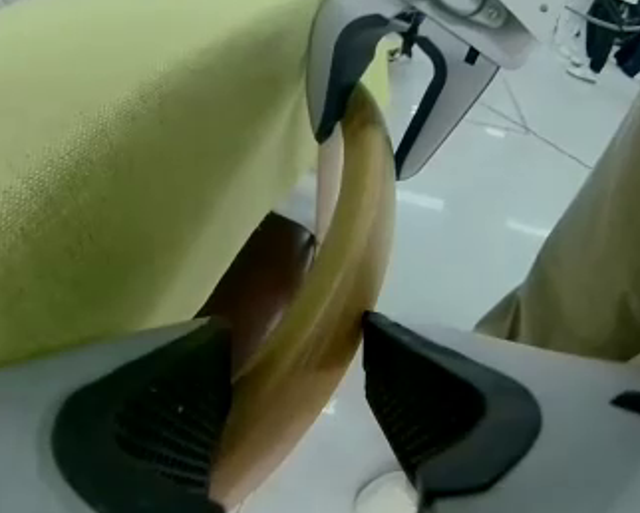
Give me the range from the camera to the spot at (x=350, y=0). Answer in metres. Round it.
approximately 0.13 metres
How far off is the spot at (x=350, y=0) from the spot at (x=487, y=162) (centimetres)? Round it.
approximately 141 centimetres
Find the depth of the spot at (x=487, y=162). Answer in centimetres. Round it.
approximately 128 centimetres
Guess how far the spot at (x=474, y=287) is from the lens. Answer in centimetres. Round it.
approximately 99 centimetres
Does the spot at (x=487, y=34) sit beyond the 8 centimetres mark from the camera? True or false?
true
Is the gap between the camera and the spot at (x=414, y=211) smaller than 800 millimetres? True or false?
false
